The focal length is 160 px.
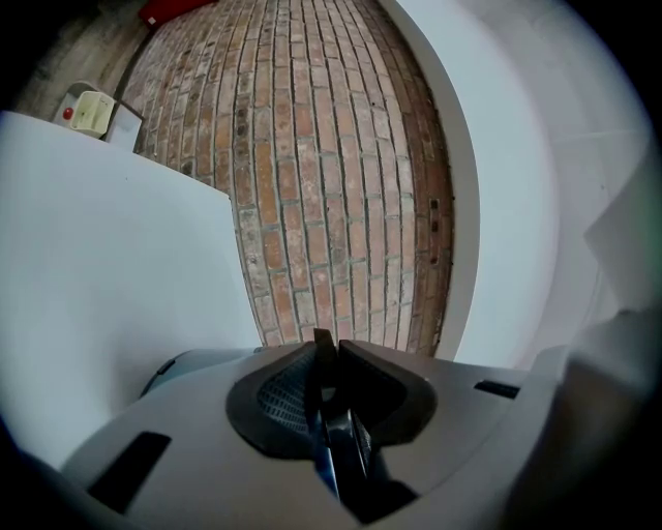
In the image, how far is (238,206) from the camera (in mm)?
362

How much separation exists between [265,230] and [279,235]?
41 mm

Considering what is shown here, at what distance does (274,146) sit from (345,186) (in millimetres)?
223

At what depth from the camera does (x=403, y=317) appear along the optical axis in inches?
20.67

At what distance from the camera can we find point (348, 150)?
0.38 m

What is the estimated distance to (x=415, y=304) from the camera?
52.1cm

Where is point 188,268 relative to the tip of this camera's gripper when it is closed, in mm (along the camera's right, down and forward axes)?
(-222, -47, 83)

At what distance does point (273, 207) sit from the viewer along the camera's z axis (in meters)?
0.38

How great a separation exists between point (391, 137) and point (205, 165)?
552 mm

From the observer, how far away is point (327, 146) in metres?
0.37

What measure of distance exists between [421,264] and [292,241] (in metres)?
0.43

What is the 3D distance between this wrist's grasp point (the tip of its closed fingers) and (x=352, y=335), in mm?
443

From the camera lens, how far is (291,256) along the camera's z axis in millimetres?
413

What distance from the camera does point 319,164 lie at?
0.38 m

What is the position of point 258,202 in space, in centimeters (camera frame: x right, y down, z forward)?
(-18.2, -16.1, 37.0)

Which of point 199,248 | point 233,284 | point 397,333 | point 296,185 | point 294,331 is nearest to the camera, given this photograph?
point 199,248

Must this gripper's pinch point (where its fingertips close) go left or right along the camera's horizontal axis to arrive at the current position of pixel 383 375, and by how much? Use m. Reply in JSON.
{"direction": "right", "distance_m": 0.018}

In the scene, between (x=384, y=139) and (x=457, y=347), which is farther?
(x=457, y=347)

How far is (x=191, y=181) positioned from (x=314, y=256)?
1.060 feet

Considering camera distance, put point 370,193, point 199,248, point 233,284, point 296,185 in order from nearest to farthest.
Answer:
point 199,248 < point 233,284 < point 296,185 < point 370,193

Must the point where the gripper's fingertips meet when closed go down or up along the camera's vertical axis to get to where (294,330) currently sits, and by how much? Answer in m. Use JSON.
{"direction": "down", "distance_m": 0.154}

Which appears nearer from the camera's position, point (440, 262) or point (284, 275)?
point (284, 275)

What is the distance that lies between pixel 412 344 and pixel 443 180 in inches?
25.36

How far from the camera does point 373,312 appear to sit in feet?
1.63

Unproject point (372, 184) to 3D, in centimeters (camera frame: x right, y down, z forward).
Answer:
(12.8, -22.9, 41.0)

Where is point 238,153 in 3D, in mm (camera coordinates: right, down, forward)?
(-240, -297, 332)

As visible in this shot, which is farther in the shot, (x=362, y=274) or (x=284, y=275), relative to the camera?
(x=362, y=274)
